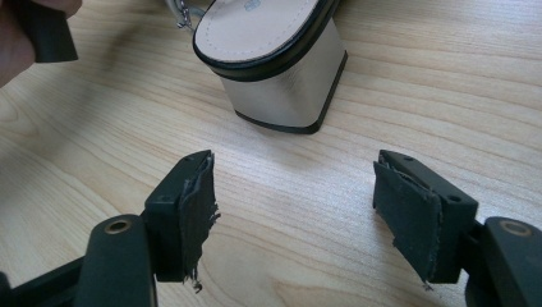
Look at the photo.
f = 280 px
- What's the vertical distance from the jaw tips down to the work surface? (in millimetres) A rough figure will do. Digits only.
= 18
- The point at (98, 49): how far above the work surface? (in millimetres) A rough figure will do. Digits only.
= 0
